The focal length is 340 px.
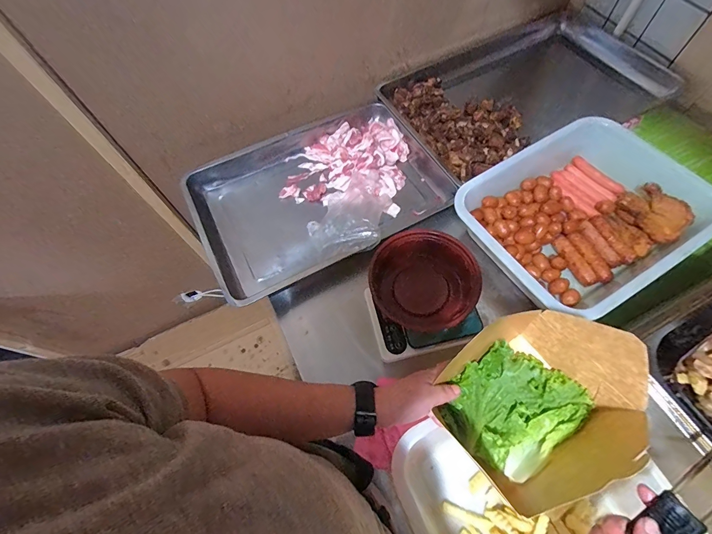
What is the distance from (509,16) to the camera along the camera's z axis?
2.743ft

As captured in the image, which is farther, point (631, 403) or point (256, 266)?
point (256, 266)

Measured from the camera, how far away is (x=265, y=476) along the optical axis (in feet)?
0.709

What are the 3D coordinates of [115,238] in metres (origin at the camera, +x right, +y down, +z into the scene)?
(-0.661, -0.077, 0.939)

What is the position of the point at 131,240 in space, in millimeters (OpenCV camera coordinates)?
(-634, -74, 967)

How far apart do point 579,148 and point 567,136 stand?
42 mm

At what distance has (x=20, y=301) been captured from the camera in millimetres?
940

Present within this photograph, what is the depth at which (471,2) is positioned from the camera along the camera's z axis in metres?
0.778

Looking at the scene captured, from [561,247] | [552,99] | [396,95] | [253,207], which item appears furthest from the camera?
[552,99]

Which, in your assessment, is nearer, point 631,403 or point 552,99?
point 631,403

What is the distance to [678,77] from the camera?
30.63 inches

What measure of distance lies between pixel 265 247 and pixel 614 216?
66.8cm

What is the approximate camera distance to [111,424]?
187 millimetres

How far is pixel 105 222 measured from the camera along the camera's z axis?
2.887ft

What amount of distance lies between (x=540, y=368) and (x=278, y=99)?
77.0 cm

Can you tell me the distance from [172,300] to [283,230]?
73.0 cm

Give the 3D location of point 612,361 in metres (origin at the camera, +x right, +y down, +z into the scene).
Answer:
(0.283, 0.104, 0.377)

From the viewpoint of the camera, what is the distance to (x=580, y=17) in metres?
0.862

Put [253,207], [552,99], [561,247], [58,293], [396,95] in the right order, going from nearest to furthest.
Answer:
[561,247] < [253,207] < [396,95] < [552,99] < [58,293]

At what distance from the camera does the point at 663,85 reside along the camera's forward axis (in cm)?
80.2

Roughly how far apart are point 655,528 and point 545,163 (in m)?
0.586

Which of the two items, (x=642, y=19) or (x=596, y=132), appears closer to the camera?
(x=596, y=132)
